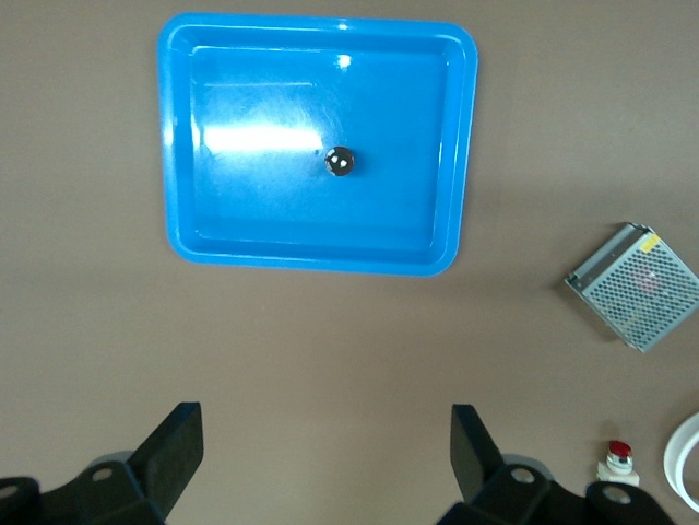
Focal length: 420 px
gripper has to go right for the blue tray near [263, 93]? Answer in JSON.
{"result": false}

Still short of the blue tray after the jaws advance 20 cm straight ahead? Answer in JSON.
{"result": true}

